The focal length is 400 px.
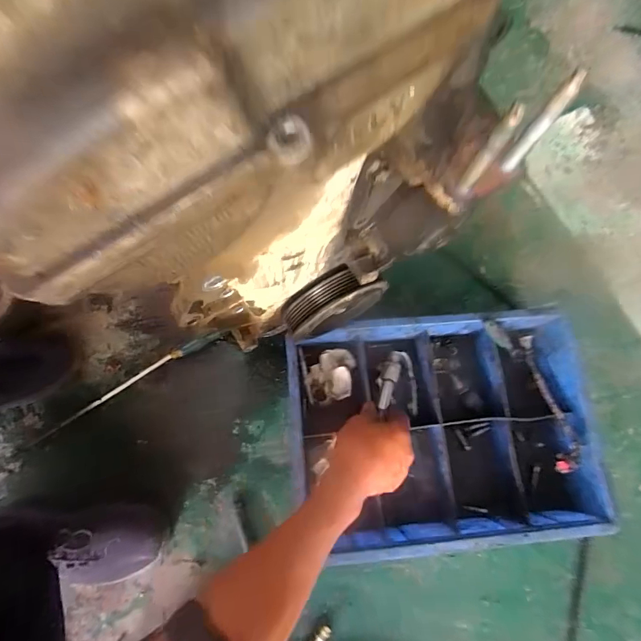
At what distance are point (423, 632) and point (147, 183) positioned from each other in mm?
696

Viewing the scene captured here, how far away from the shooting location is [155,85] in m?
0.111

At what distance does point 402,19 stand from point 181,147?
0.087m

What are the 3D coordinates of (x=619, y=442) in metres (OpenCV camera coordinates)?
(0.488, 0.198, 0.653)

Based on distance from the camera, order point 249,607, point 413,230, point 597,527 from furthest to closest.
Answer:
point 597,527, point 413,230, point 249,607

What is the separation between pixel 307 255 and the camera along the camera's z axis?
0.375 metres

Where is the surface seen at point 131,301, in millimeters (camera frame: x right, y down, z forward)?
(-319, -31, 675)

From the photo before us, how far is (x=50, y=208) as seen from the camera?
0.407 ft

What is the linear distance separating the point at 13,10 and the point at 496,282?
74.2cm

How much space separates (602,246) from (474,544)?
57.9cm

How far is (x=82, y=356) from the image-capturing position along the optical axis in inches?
25.74

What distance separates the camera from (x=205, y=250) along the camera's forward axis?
190 mm

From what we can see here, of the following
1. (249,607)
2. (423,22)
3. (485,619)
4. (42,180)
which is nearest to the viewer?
(42,180)

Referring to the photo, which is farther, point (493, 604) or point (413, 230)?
point (493, 604)

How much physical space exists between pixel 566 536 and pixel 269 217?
552mm

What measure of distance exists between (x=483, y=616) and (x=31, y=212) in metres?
0.729

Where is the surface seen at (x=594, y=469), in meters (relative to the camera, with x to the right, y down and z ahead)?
(0.374, 0.204, 0.546)

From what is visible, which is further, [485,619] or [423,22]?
[485,619]

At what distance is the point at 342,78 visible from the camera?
5.59 inches

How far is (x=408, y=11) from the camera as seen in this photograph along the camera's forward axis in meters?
0.135

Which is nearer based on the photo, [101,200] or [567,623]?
[101,200]

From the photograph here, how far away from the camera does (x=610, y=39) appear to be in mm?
875

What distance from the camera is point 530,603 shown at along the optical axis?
0.587 m
